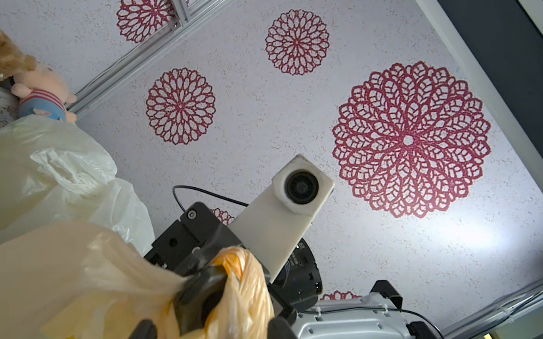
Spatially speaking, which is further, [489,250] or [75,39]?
[489,250]

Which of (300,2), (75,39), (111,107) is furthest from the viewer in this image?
(300,2)

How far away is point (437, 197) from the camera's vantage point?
0.812 meters

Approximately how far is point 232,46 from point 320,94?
0.281 metres

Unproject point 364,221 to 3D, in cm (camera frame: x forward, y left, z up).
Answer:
(79.0, -24.5, -13.7)

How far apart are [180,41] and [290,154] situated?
440 mm

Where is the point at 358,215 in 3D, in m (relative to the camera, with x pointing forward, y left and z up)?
(0.788, -0.229, -0.121)

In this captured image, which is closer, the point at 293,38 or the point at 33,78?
the point at 33,78

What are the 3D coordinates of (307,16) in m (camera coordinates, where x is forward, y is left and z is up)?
(0.796, -0.090, 0.399)

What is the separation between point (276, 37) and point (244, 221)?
70.7 cm

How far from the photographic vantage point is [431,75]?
822mm

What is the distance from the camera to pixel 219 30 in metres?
0.770

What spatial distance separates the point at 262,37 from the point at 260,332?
31.39 inches

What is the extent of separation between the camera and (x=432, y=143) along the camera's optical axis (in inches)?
32.10

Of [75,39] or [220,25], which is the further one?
[220,25]

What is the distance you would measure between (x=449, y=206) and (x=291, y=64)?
556 millimetres

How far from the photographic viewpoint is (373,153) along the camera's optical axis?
0.798m

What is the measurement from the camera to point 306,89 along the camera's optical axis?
0.788 metres

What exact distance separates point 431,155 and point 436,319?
1.349 ft

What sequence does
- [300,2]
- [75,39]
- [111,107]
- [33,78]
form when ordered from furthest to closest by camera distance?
[300,2] → [111,107] → [75,39] → [33,78]

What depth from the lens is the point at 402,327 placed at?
33.7cm

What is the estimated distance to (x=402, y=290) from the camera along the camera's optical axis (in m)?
0.795

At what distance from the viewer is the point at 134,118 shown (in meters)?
0.732
